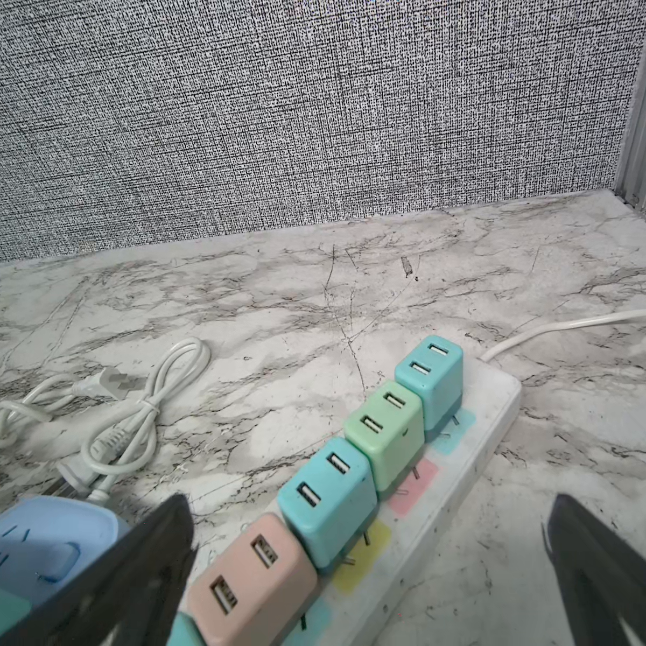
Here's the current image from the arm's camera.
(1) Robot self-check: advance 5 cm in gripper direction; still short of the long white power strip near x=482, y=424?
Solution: yes
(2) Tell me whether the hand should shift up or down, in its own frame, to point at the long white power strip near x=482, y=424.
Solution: down
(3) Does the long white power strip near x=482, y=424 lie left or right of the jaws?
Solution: right
